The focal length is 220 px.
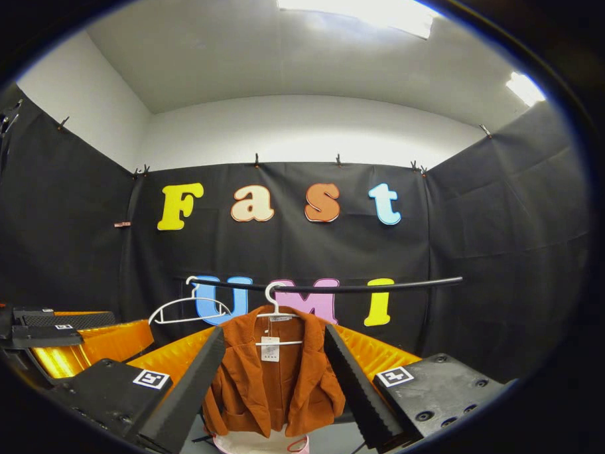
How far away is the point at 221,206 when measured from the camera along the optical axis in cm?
108.3

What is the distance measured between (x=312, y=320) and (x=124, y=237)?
1.164m

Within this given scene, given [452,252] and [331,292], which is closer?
[331,292]

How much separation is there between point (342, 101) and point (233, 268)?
2156mm

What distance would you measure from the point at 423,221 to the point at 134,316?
1864 millimetres

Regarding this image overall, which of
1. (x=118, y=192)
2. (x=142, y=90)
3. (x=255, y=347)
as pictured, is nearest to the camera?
(x=255, y=347)

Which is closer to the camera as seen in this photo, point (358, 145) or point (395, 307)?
point (395, 307)

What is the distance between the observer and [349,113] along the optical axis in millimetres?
1829

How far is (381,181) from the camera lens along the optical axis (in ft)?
4.100

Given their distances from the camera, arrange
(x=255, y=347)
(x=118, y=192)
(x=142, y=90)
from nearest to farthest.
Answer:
(x=255, y=347), (x=118, y=192), (x=142, y=90)

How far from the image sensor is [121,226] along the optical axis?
2.922 feet

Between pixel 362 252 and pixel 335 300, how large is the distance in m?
0.316

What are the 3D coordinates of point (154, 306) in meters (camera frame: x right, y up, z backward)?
(-0.802, -0.510, -0.876)

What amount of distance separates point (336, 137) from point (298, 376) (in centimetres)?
184.6

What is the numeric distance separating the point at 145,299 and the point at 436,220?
1.819m

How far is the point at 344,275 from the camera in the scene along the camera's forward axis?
1.047 meters

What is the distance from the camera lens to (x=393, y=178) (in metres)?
1.273

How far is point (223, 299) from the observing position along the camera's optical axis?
37.50 inches

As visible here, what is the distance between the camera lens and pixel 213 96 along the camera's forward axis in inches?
65.77

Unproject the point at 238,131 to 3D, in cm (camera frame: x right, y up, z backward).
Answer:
(-53.0, 96.0, -161.4)

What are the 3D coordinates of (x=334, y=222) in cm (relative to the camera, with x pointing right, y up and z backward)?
(17.1, 3.0, -112.8)

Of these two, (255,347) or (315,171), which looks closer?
(255,347)

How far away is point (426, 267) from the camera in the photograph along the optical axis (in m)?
1.094
